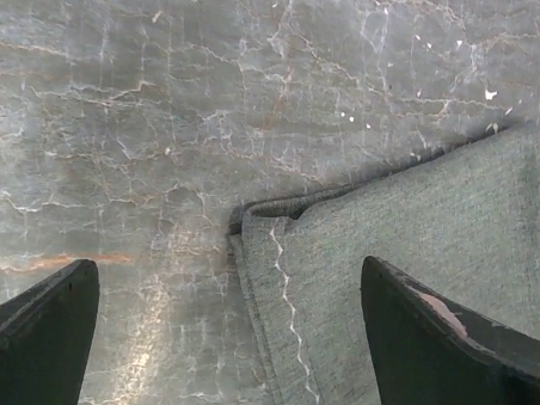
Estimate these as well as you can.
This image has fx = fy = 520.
Query: Along the direction of approach, how far does the cloth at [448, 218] lie ahead of the tips, in mm? Return JSON.
Result: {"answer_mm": 148}
Query: is the cloth more right than the gripper fingers
Return JSON.
Result: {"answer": true}
